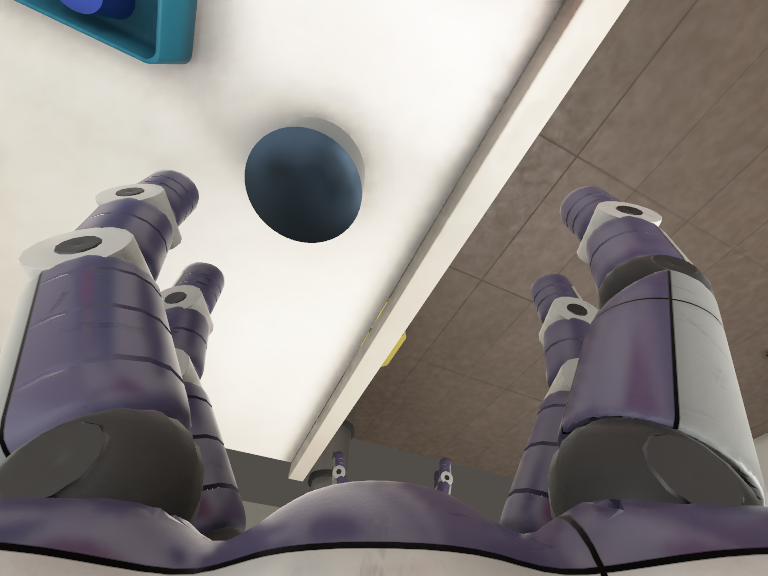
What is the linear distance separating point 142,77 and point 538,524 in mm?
391

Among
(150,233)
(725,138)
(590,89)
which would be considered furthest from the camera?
(725,138)

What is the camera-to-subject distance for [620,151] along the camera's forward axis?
115.6cm

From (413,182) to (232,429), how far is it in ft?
1.740

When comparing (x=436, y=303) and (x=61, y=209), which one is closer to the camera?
(x=61, y=209)

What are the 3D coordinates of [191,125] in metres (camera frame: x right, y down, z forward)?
(-0.174, -0.147, 0.288)

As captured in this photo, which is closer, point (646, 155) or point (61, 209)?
point (61, 209)

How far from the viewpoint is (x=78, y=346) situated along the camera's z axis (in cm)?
6.4

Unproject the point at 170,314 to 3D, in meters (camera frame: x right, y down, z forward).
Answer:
(-0.109, 0.014, 0.163)

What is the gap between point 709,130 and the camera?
111.6 centimetres

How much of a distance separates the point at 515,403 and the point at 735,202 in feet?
4.681

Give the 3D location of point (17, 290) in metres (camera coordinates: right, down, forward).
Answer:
(-0.453, 0.003, 0.393)

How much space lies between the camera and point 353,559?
3.2cm

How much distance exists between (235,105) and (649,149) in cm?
144.0

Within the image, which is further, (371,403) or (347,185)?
(371,403)

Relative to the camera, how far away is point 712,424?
2.16 inches

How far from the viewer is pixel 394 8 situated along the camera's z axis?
0.242 m

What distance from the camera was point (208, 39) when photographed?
0.253 metres

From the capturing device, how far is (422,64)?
0.860ft

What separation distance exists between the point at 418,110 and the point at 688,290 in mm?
255

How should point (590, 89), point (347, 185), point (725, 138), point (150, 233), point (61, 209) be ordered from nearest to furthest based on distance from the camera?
1. point (150, 233)
2. point (347, 185)
3. point (61, 209)
4. point (590, 89)
5. point (725, 138)

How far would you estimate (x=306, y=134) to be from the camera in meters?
0.223

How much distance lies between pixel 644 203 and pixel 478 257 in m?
0.667
